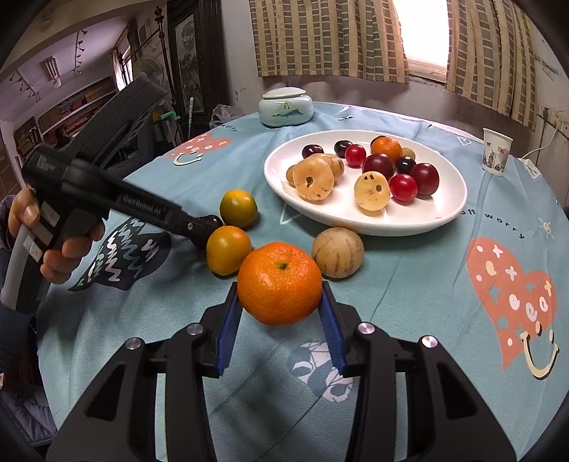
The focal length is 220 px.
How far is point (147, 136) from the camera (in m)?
1.622
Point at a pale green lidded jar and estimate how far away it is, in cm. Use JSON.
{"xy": [285, 106], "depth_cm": 43.4}
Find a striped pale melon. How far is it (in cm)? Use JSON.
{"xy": [337, 252], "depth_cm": 15.2}
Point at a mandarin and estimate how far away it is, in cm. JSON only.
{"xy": [280, 283], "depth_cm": 10.1}
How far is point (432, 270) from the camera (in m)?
0.153
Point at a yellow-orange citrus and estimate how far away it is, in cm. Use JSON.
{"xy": [238, 208], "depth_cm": 20.9}
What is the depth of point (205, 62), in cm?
113.7
